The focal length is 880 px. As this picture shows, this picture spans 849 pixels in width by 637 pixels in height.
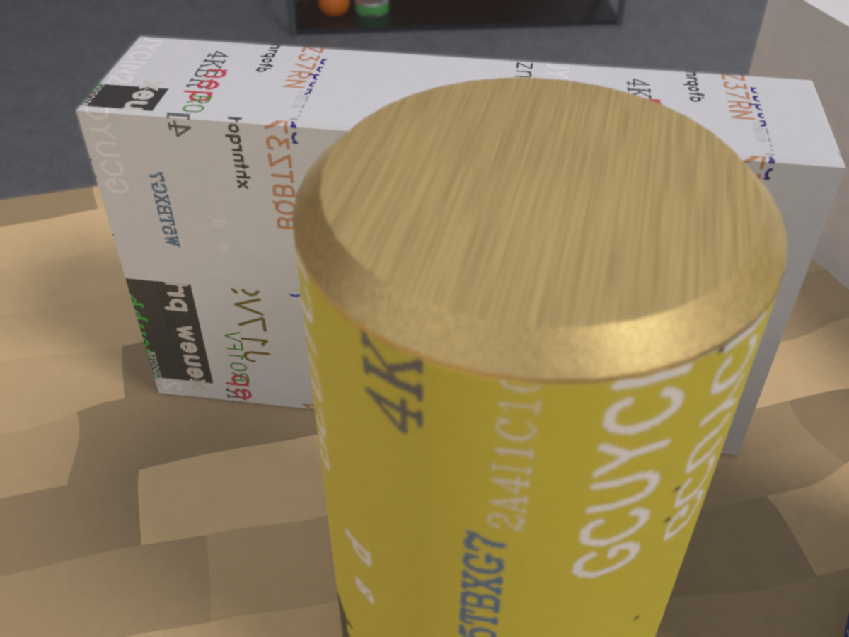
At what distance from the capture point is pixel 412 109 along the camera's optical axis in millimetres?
132

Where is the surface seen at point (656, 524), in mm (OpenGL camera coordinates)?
(32, -29, -123)

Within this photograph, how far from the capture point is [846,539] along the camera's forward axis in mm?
219

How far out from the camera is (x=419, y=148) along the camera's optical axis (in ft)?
0.406

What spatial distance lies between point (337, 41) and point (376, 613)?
2190mm

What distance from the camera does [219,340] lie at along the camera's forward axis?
236 millimetres

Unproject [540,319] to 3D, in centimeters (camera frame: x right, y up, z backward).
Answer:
(1.3, 0.0, -9.8)

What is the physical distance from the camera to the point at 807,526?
0.728 ft

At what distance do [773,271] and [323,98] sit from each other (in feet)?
0.385

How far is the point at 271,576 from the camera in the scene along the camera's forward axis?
0.211m

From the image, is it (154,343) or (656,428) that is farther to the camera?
(154,343)

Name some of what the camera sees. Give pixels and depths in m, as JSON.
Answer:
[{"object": "can", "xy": [526, 352], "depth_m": 0.097}]

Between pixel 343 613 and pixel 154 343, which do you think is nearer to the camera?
pixel 343 613

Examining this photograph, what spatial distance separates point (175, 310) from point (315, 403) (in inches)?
4.35

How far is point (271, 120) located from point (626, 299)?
0.369ft

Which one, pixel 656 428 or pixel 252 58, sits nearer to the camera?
pixel 656 428

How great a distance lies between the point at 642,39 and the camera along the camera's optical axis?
221.1 centimetres

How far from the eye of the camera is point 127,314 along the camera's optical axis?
0.280 meters
